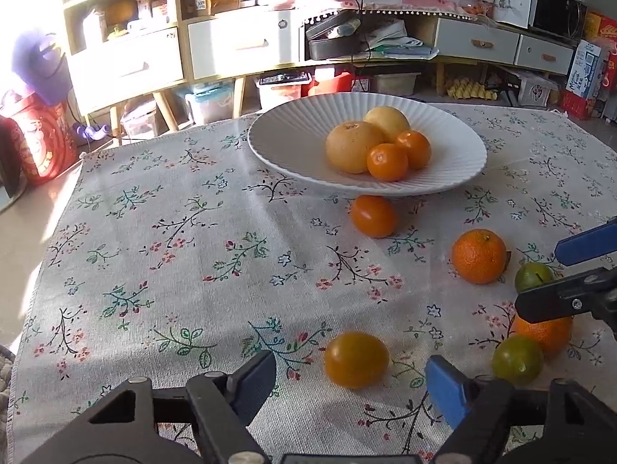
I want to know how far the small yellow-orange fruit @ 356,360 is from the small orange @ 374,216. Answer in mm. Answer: 116 mm
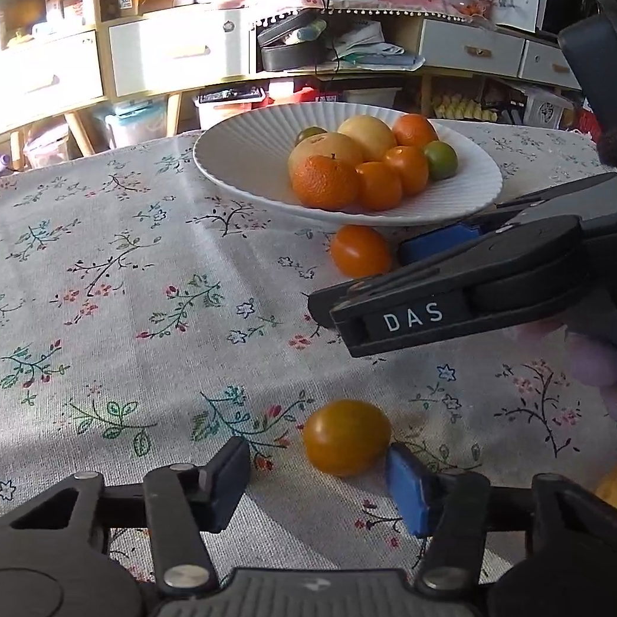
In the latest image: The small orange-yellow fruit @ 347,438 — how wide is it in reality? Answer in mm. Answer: 32 mm
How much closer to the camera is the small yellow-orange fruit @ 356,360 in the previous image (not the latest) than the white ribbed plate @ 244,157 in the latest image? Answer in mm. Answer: 124 mm
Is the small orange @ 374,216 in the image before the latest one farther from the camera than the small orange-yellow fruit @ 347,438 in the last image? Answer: yes
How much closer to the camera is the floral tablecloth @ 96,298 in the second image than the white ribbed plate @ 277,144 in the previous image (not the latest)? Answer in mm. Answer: 74 mm
